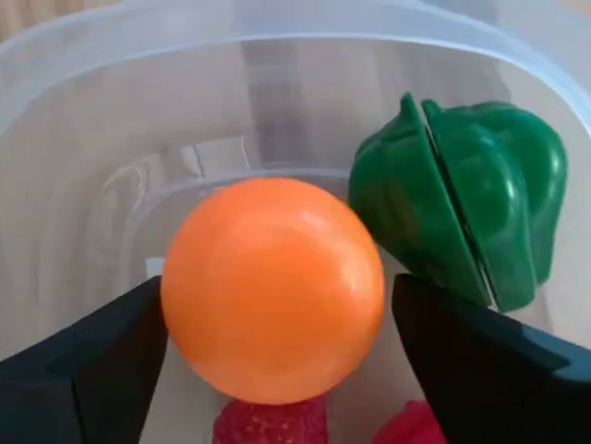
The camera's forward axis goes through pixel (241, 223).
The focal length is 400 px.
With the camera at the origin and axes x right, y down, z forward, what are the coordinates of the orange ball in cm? (0.5, 1.3, 8.1)
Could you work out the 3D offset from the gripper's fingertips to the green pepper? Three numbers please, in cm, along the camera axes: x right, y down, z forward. (3.7, -2.3, -2.7)
